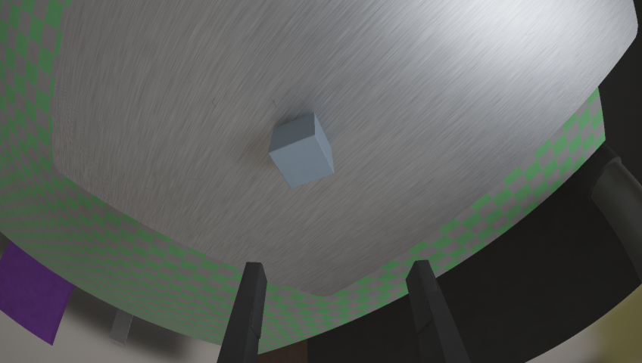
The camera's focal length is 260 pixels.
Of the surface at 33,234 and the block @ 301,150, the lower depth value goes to the block @ 301,150.
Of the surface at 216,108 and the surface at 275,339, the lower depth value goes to the surface at 216,108.
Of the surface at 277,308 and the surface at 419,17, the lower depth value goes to the surface at 419,17.
